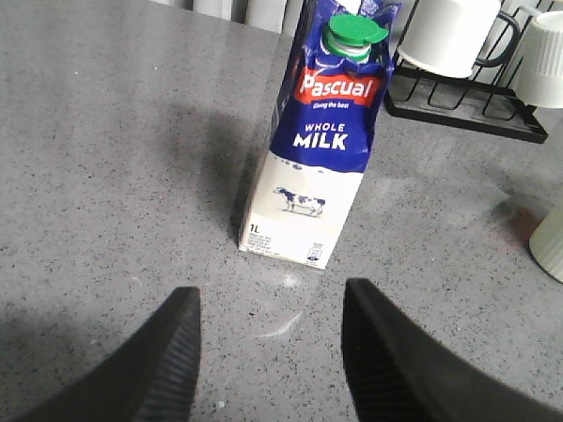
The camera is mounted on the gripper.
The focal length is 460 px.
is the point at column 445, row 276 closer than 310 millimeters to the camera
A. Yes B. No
B.
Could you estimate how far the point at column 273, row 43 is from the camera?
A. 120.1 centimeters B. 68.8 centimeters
B.
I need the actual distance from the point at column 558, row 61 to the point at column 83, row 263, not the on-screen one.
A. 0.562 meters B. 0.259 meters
A.
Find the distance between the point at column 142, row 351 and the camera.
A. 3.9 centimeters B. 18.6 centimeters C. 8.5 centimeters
C.
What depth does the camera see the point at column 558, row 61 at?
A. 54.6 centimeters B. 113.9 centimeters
A.
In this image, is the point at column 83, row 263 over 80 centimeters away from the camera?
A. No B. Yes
A.
